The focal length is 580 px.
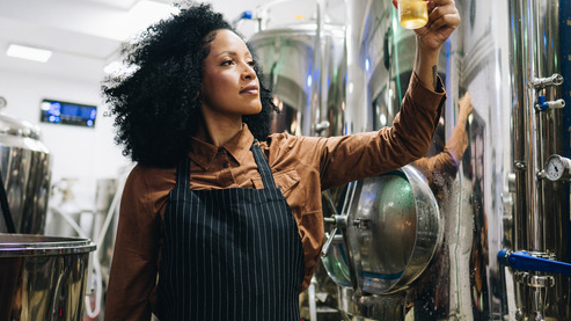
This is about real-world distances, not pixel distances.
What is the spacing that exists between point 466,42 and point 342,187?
2.01 ft

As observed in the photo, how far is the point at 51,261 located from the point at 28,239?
1.46 ft

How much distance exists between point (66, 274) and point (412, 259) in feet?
2.81

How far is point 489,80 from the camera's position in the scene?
1536 millimetres

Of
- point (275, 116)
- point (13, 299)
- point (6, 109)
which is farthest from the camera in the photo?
point (6, 109)

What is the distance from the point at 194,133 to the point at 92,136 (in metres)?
6.19

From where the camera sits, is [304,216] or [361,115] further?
[361,115]

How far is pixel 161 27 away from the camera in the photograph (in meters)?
1.73

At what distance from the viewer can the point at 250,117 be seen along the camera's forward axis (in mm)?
1759

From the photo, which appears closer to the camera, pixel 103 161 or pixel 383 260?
pixel 383 260

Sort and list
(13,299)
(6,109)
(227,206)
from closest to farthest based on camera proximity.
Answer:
1. (13,299)
2. (227,206)
3. (6,109)

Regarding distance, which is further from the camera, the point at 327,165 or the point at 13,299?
the point at 327,165

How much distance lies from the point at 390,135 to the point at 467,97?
0.98 feet

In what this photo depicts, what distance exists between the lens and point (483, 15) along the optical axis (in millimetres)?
1556

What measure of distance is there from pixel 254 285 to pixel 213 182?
0.28 m

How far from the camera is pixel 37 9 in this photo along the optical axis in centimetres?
485

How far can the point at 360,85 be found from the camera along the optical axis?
1.90 m

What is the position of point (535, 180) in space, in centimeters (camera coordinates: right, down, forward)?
(64, 5, 145)

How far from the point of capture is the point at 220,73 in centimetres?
153

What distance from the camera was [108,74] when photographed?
5.87 ft

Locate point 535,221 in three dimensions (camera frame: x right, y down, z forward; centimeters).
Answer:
(63, 16, 143)

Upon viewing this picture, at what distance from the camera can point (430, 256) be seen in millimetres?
1536

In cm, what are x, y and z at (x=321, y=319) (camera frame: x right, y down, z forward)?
(15, 67, 246)
